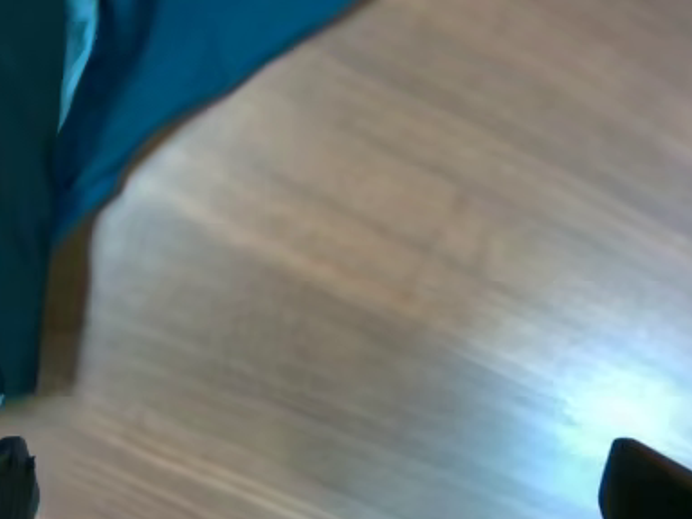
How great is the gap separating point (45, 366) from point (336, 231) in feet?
0.657

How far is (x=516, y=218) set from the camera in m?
0.419

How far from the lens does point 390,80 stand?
395mm

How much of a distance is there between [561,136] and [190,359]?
11.86 inches

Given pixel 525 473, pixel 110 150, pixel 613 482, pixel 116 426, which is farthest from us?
pixel 525 473

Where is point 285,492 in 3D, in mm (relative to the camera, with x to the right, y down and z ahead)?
(-40, 155, 387)

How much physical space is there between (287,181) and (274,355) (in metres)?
0.115

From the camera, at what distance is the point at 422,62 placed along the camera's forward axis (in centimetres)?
40.0

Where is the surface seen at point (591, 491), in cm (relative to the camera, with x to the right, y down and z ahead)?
(18.3, 17.2, 43.9)

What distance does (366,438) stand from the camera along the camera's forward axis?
0.398 m

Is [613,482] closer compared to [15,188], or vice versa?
[613,482]

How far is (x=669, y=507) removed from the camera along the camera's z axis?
0.258 ft

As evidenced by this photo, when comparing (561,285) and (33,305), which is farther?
(561,285)

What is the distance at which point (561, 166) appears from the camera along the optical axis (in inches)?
16.75

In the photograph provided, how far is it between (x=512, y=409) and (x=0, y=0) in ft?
1.300

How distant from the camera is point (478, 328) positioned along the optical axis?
0.414 meters

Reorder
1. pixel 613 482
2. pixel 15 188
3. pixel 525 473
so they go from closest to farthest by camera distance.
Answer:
pixel 613 482, pixel 15 188, pixel 525 473

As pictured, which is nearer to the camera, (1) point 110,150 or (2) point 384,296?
(1) point 110,150

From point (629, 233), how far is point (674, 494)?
0.402 metres

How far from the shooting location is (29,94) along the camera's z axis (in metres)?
0.287

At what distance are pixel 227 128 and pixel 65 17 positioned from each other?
0.114 meters

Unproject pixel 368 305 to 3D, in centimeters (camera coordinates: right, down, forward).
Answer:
(1.5, 3.1, 39.6)

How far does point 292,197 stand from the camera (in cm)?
38.2
